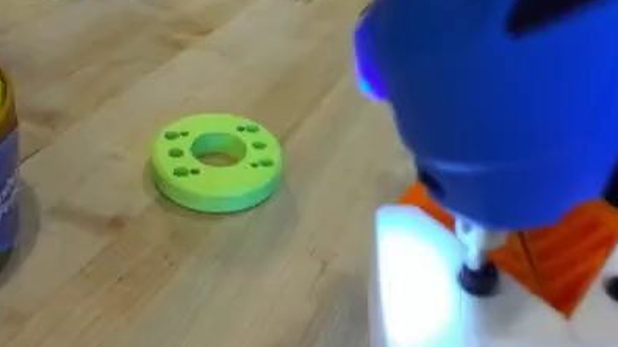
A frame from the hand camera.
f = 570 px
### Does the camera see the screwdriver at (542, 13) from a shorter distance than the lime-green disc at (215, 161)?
yep

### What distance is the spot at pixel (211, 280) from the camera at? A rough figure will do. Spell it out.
three hundred thirty-nine millimetres

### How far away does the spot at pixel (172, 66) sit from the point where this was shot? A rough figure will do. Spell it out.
five hundred one millimetres

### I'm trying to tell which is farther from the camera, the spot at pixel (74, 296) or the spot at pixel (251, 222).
the spot at pixel (251, 222)

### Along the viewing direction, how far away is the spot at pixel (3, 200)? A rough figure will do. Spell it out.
two hundred ninety-one millimetres

